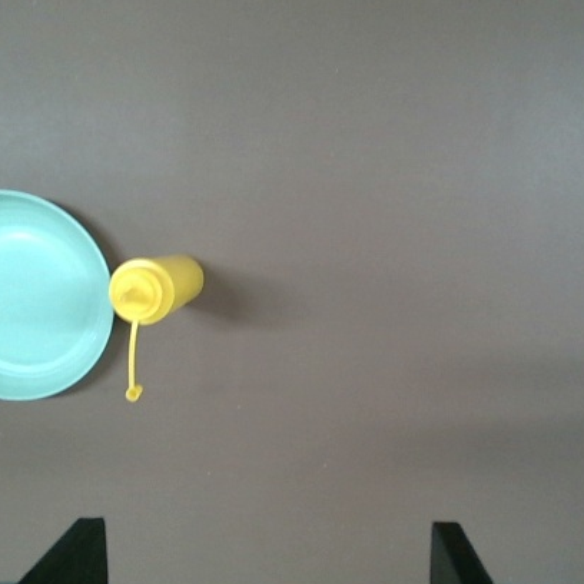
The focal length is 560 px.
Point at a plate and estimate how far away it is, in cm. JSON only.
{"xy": [6, 279], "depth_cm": 53.3}
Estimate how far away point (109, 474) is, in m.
0.578
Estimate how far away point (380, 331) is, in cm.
54.7
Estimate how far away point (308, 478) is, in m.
0.578
